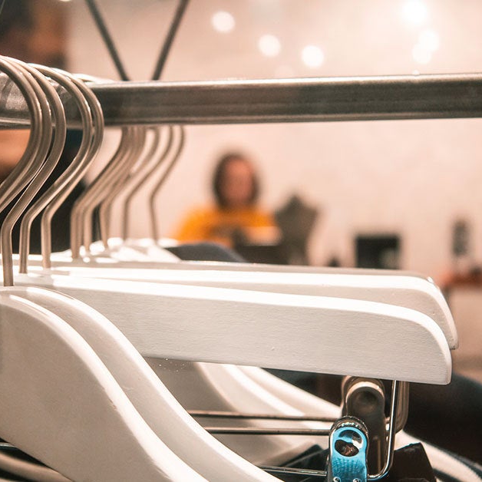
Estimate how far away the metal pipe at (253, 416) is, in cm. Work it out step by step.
Endpoints: (188, 413), (335, 420)
Real size ~ 10.5 cm
Size in the image = sqrt((335 - 188)**2 + (420 - 413)**2) = 147 px
Focal length ~ 680 px
Depth = focal length * real size / size in the image = 680 * 10.5 / 147 = 48.6 cm
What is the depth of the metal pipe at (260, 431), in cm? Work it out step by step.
Endpoints: (206, 430), (329, 432)
Real size ~ 8.0 cm
Size in the image = sqrt((329 - 206)**2 + (432 - 430)**2) = 123 px
Depth = focal length * real size / size in the image = 680 * 8.0 / 123 = 44.2 cm
